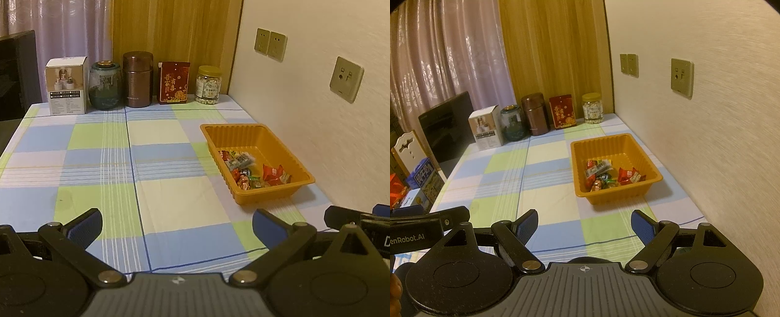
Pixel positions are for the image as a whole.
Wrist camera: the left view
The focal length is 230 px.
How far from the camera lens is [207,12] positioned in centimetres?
77.4

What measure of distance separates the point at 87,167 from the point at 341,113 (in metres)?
0.642

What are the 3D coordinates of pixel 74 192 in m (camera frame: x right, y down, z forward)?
(-0.263, 0.077, 0.453)

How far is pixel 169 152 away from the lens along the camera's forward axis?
0.623 metres

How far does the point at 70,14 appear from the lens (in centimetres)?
119.8

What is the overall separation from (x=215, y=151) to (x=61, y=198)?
36.3 cm

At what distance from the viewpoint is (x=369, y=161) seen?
0.415 meters

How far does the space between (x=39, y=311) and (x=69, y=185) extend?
49.6cm

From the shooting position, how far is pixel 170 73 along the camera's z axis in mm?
792

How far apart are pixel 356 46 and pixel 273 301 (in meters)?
0.576

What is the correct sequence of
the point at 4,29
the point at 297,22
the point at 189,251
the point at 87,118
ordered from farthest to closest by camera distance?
the point at 4,29 > the point at 87,118 > the point at 297,22 > the point at 189,251

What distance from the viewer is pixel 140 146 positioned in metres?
0.629

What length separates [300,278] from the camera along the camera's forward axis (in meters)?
0.057

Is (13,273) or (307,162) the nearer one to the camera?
(13,273)

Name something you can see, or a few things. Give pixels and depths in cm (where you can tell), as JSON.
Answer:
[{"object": "red packet", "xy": [174, 82], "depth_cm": 81.8}, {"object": "orange tray", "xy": [233, 134], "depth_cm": 66.0}, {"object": "wall", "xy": [338, 113], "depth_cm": 49.0}, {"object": "glass jar", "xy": [105, 86]}, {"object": "black appliance", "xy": [1, 76], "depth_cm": 67.5}, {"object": "brown canister", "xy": [137, 79], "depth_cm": 76.3}]

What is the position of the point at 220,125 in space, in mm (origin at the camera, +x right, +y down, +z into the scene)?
(71, -90, 638)

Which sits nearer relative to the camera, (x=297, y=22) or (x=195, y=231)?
(x=195, y=231)

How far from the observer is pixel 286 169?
1.874ft
